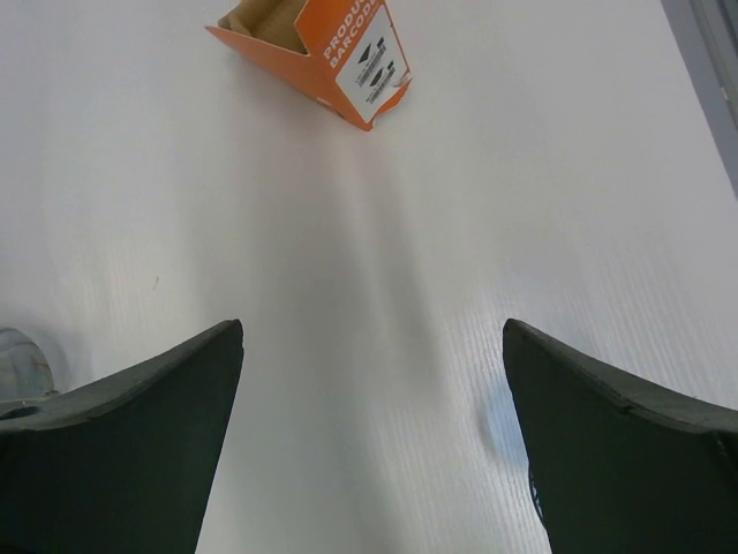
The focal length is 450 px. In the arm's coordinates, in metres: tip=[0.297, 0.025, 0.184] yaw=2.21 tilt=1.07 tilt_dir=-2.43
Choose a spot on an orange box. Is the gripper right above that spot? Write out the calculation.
Orange box: pixel (344, 57)
Spot straight below the gripper: (404, 346)
Gap right in the image ≈ -0.022 m
Gap up in the image ≈ 0.146 m
Image right, in the arm's axes = (cos(yaw), sin(yaw)) = (cos(2.21), sin(2.21)) = (-0.597, 0.803)
Image up, in the arm's axes = (-sin(yaw), cos(yaw)) = (-0.803, -0.597)
Move = gap right × image right + gap up × image up = -0.022 × (-0.597, 0.803) + 0.146 × (-0.803, -0.597) = (-0.104, -0.105) m
Goal = tip + move = (0.297, 0.025) + (-0.104, -0.105) = (0.193, -0.080) m
Length of the move = √((-0.104)² + (-0.105)²) = 0.148 m
Lined up (within 0.02 m)? 0.148 ≥ 0.02, so no
